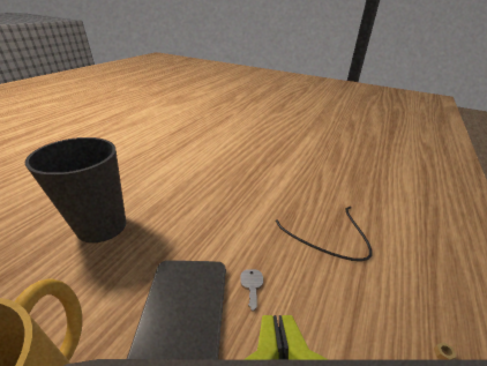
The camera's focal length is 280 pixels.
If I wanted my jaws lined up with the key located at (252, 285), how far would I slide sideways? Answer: 1.4 cm left
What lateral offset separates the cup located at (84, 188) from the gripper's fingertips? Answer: 17.6 cm left
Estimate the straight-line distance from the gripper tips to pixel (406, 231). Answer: 30.8 cm
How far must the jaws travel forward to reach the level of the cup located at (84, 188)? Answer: 14.5 cm
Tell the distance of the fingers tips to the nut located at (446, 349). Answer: 20.7 cm
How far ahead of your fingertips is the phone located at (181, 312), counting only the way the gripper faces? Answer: 12.8 cm
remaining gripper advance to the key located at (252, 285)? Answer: 16.0 cm
